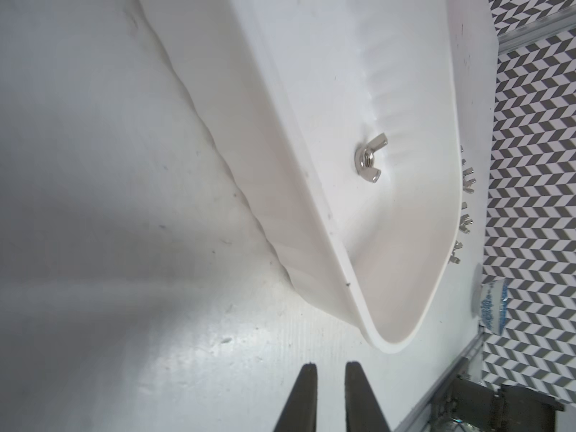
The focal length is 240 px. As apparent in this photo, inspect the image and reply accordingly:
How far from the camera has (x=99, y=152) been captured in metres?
0.093

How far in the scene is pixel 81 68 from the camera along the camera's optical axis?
0.294 feet

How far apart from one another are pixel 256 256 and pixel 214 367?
0.054 m

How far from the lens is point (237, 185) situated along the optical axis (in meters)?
0.124

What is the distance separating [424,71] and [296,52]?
93mm

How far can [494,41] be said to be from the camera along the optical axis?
0.513m

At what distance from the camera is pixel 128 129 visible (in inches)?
3.84

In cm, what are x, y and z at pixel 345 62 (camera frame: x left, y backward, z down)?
(-4.1, -17.1, -10.1)

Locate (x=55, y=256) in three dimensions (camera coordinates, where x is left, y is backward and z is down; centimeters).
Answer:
(7.5, -8.7, 1.3)

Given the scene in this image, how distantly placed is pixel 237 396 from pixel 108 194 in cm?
11.1

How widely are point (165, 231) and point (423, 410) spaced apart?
1.328 ft

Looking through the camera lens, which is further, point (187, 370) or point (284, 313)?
point (284, 313)

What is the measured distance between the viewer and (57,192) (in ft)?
0.284

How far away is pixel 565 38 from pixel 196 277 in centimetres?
89.9

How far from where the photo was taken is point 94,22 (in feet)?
0.299

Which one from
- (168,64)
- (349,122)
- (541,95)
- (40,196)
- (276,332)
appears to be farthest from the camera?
(541,95)

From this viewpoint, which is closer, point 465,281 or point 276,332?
point 276,332

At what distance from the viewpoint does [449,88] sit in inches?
6.31

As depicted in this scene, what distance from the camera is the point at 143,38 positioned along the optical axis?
99 millimetres

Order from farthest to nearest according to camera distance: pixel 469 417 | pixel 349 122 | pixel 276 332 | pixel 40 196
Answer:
pixel 469 417
pixel 349 122
pixel 276 332
pixel 40 196

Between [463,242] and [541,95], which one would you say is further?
[541,95]

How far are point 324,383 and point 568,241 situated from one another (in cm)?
67.3

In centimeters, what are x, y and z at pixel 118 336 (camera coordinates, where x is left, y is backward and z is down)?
(6.4, -9.8, 4.3)
